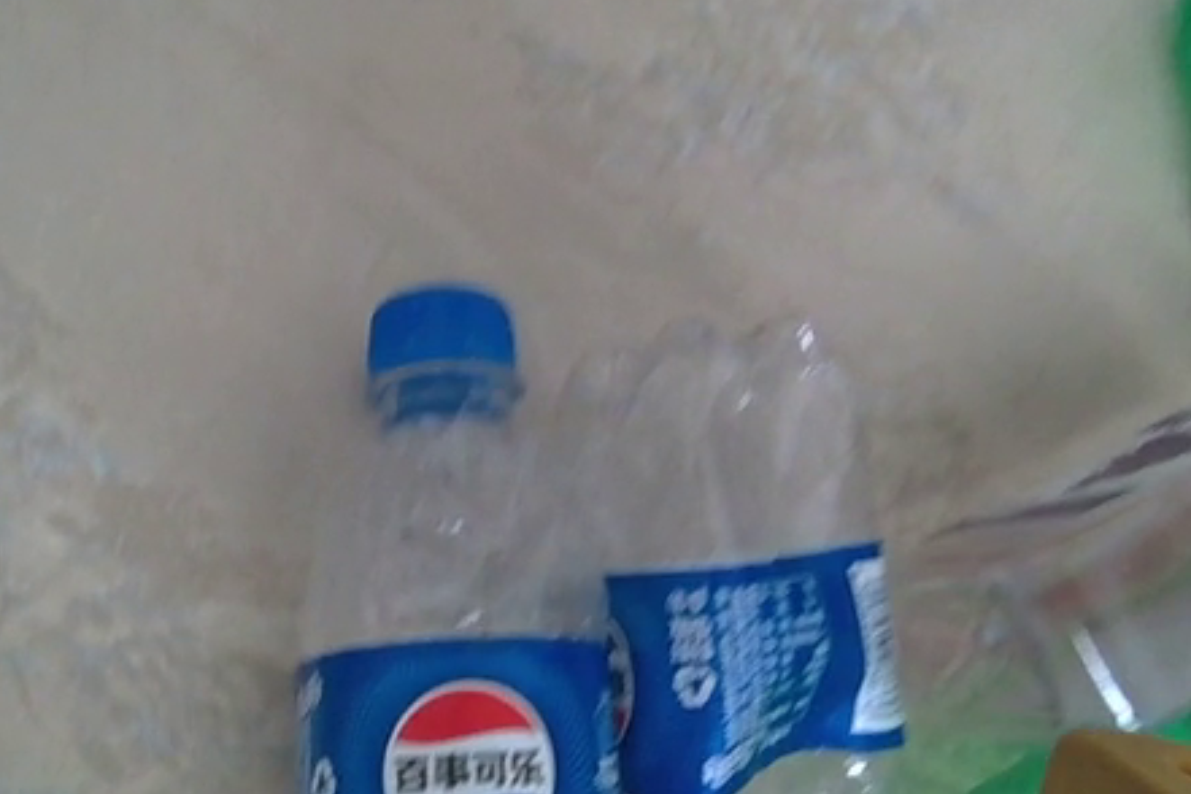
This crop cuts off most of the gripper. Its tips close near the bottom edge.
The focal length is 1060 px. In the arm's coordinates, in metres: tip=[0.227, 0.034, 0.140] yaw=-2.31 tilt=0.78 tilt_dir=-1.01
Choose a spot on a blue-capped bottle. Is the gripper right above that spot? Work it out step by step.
Blue-capped bottle: pixel (449, 762)
Going straight down, the gripper lands at: (375, 758)
Offset right in the picture ≈ 0.011 m
Offset up in the picture ≈ -0.001 m
Picture right, in the arm's axes = (cos(yaw), sin(yaw)) = (cos(-2.31), sin(-2.31)) = (-0.674, -0.739)
Picture up, in the arm's axes = (-sin(yaw), cos(yaw)) = (0.739, -0.674)
Move = offset right × picture right + offset up × picture up = 0.011 × (-0.674, -0.739) + (-0.001) × (0.739, -0.674) = (-0.008, -0.007) m
Goal = tip + move = (0.227, 0.034) + (-0.008, -0.007) = (0.219, 0.027) m
Length of the move = √((-0.008)² + (-0.007)²) = 0.011 m
Lined up (within 0.02 m)? 0.011 < 0.02, so yes
